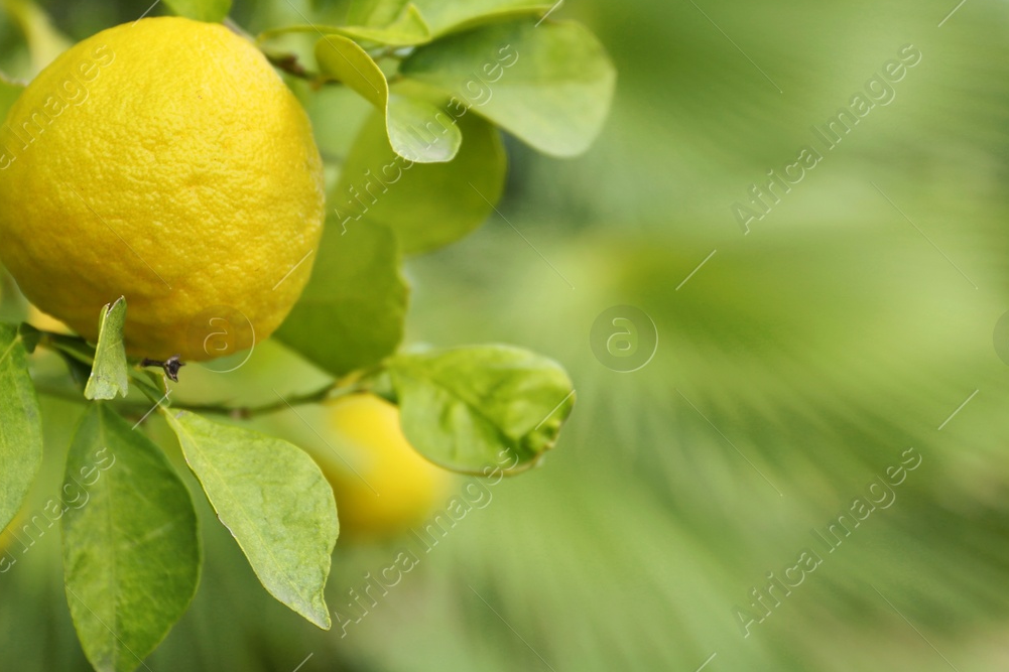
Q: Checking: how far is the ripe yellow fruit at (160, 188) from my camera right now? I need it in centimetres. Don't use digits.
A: Twenty-seven centimetres.
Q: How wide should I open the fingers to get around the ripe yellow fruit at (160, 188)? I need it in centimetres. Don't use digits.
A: Seven centimetres.
